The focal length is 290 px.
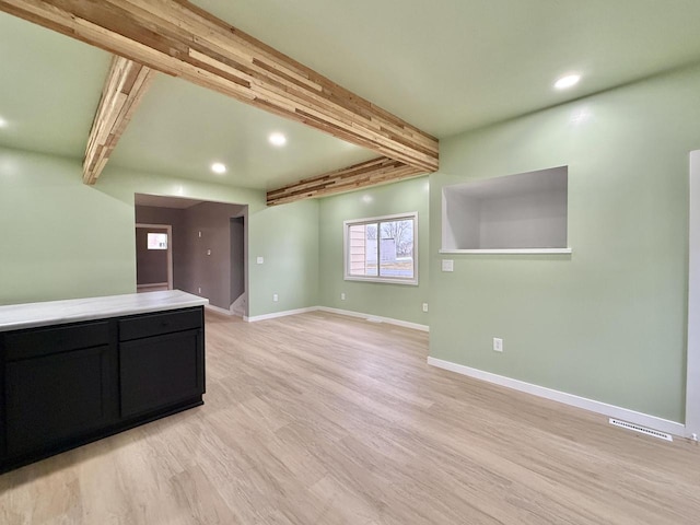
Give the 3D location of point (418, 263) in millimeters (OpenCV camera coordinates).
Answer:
(1202, 10, 5020)

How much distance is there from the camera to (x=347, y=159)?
3.76m

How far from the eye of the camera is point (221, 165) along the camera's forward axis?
399 cm

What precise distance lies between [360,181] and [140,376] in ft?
10.8

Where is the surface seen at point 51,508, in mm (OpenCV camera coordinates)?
(-1530, 1261, 1466)

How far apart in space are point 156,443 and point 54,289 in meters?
3.00

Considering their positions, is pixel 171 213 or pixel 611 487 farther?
pixel 171 213

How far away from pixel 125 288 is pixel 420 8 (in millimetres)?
4756

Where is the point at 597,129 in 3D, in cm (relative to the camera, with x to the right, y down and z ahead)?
(201, -108, 231)

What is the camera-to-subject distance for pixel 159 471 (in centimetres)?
172

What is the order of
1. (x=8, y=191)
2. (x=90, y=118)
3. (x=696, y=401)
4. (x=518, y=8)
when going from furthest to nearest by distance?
(x=8, y=191)
(x=90, y=118)
(x=696, y=401)
(x=518, y=8)

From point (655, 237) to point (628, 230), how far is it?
16cm

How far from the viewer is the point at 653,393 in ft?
6.98

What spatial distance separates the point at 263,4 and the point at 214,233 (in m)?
6.20

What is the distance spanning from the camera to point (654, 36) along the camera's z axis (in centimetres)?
167

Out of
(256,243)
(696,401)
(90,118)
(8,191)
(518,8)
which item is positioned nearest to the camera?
(518,8)

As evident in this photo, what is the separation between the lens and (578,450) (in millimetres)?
1900

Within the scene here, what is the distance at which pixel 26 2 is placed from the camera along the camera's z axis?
3.49 feet

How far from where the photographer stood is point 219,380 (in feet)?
9.88

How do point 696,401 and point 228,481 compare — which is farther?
point 696,401

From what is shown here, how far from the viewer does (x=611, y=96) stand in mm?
2244

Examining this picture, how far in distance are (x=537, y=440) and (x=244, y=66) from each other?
3.06 meters

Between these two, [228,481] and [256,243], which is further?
[256,243]
